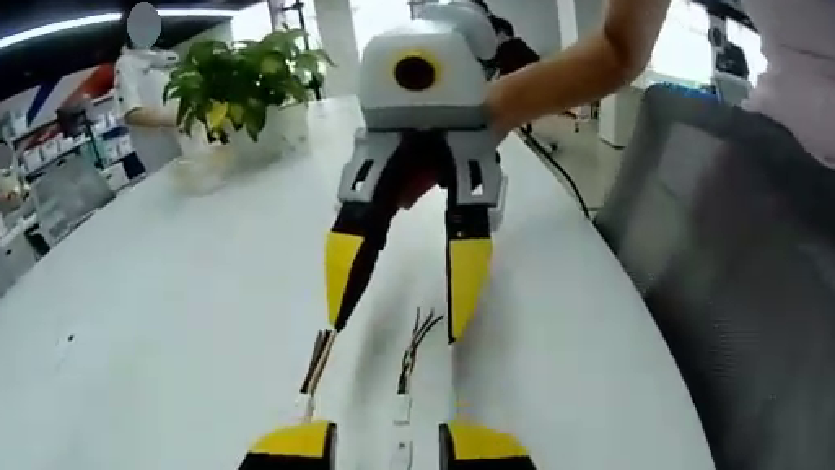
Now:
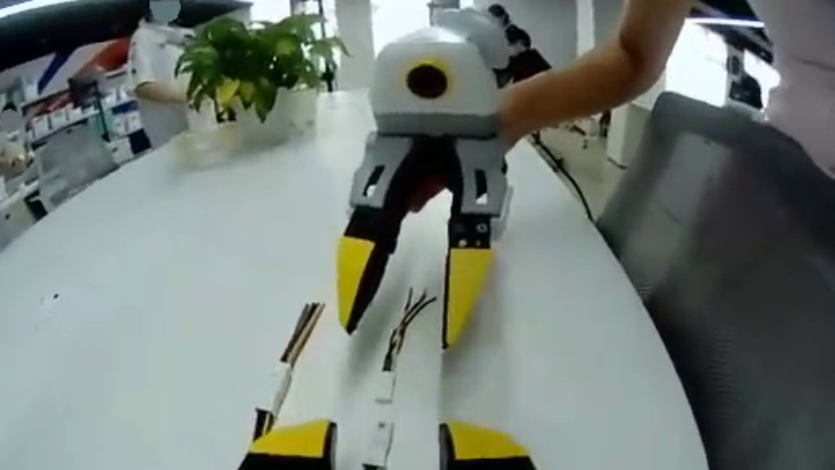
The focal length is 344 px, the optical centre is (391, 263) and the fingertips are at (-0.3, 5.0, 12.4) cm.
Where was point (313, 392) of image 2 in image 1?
[328, 412]
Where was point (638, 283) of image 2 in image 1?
[637, 279]
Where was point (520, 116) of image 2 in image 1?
[509, 107]
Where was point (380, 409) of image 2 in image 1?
[399, 430]
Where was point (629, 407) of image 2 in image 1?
[630, 404]
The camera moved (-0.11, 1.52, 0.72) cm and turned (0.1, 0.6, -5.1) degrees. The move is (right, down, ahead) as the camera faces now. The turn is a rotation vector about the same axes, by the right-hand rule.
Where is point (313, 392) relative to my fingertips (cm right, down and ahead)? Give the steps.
Same point in image 1: (328, 412)
Lens distortion: too large to triangulate
Depth by eye ~ 17.9 cm
Right of the camera ~ -4.4 cm
Down from the camera ~ 7.2 cm
Offset = (right, down, depth) - fingertips = (-4.4, 7.2, 17.9) - (-0.3, 5.0, 12.4) = (-4.1, 2.2, 5.5) cm
If I closed now, would that point be between the fingertips? no
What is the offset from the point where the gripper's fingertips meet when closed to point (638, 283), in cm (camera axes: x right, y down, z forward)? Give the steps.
Same point in image 1: (637, 279)
Lens distortion: too large to triangulate
Depth by eye ~ 25.6 cm
Right of the camera ~ 22.7 cm
Down from the camera ~ 1.9 cm
Offset = (right, down, depth) - fingertips = (22.7, 1.9, 25.6) - (-0.3, 5.0, 12.4) = (23.0, -3.1, 13.2) cm
If I closed now, would that point be between the fingertips? no
